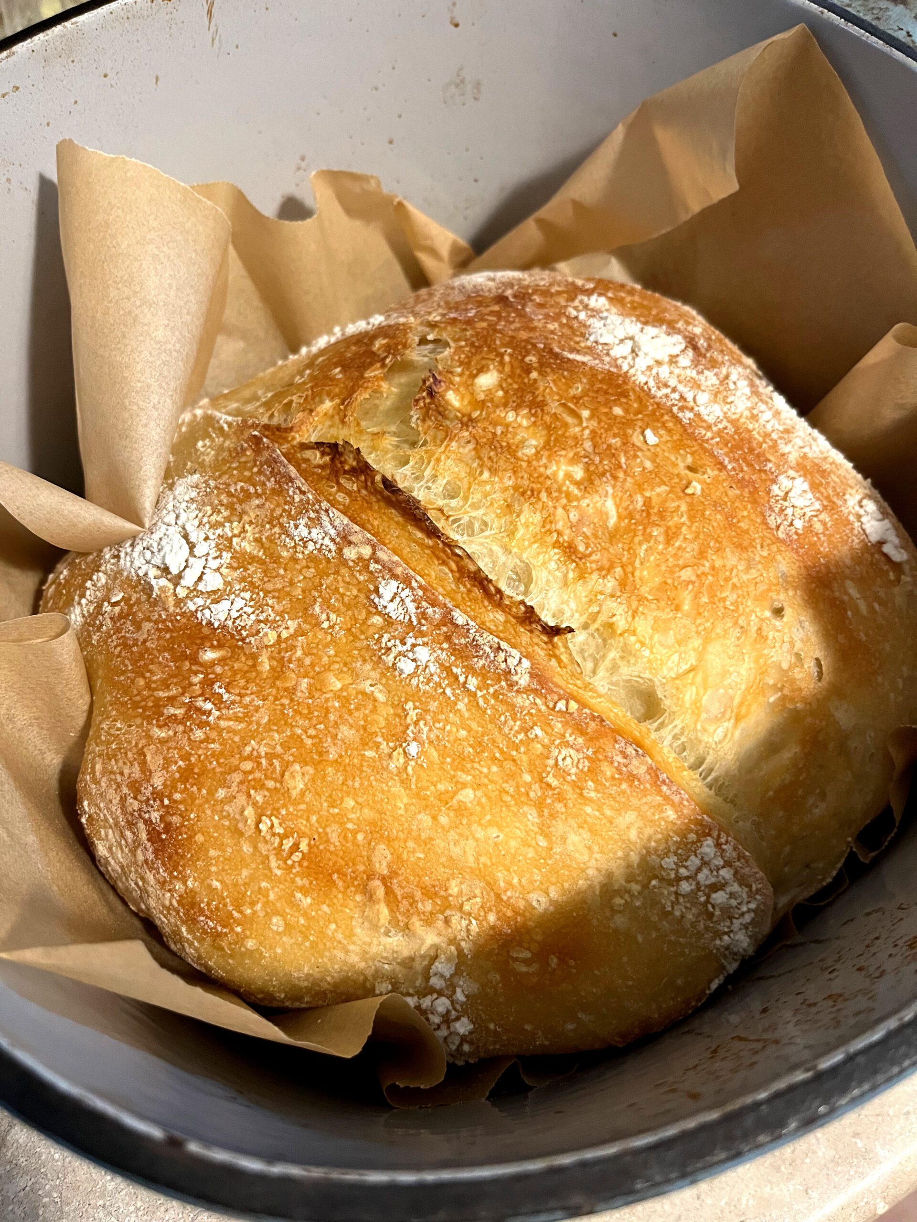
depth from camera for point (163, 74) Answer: ~37.8 cm.
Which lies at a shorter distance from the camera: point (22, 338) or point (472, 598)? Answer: Point (472, 598).
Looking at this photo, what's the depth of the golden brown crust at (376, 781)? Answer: ~31.7 cm.
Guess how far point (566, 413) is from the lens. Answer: ~34.5 cm.
